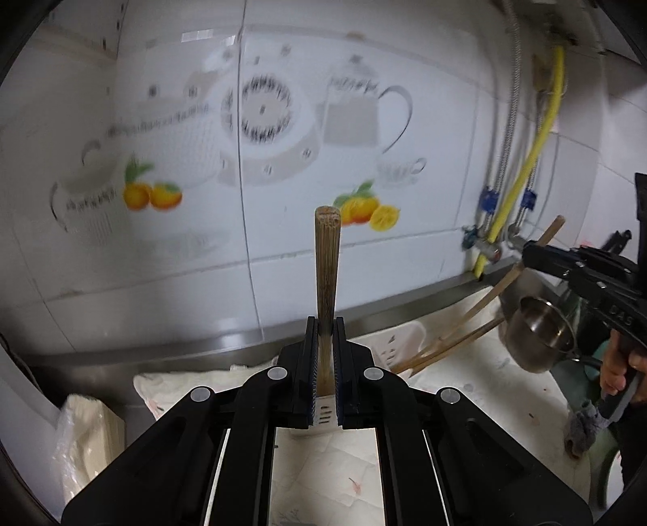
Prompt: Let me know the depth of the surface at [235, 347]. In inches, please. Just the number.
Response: 11.8

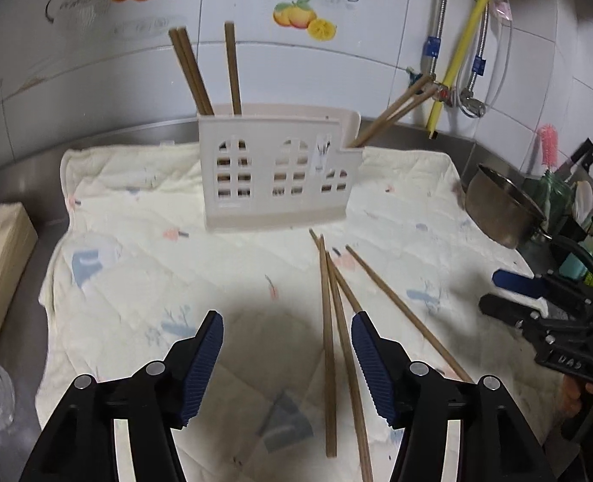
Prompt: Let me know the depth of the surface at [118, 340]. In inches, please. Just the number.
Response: 7.2

